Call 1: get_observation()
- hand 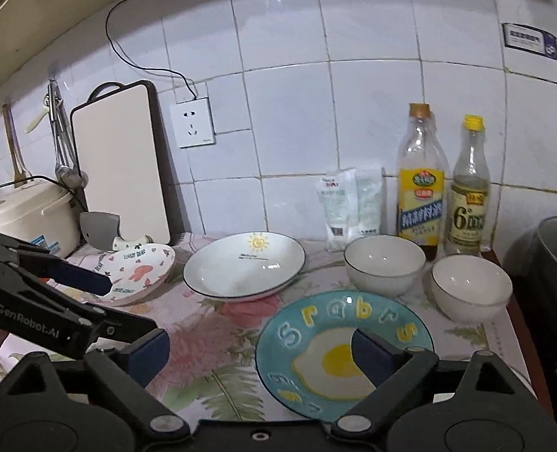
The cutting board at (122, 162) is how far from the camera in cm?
around 64.0 centimetres
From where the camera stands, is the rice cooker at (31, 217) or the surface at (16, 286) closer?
the surface at (16, 286)
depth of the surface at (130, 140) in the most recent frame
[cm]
around 61.6 centimetres
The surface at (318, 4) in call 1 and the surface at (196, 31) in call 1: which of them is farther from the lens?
the surface at (196, 31) in call 1
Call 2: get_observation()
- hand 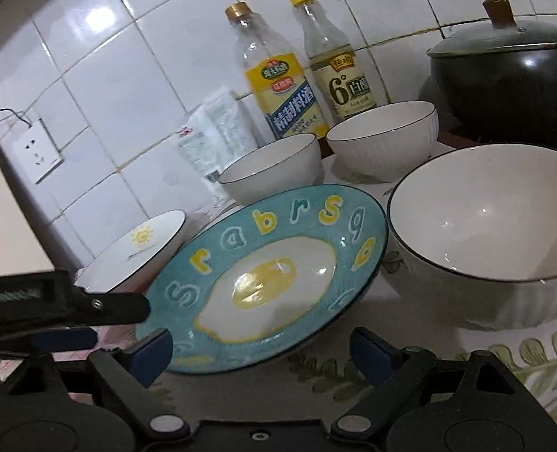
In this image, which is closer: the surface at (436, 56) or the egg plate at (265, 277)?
the egg plate at (265, 277)
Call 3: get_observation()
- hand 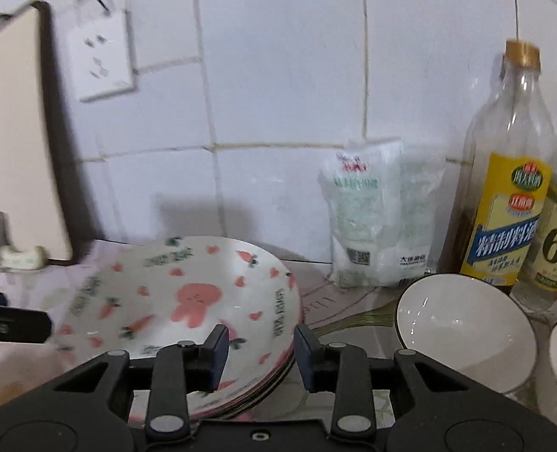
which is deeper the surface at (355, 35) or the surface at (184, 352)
the surface at (355, 35)
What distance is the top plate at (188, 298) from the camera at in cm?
around 27.6 centimetres
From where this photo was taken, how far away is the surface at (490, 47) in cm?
around 21.1 centimetres
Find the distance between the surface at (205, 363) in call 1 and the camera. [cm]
around 35.7 centimetres
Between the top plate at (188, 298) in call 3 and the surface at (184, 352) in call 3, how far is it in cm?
around 19.8 centimetres
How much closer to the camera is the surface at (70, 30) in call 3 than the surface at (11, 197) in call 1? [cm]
31.5 centimetres
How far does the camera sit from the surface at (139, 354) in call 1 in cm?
around 9.7 centimetres
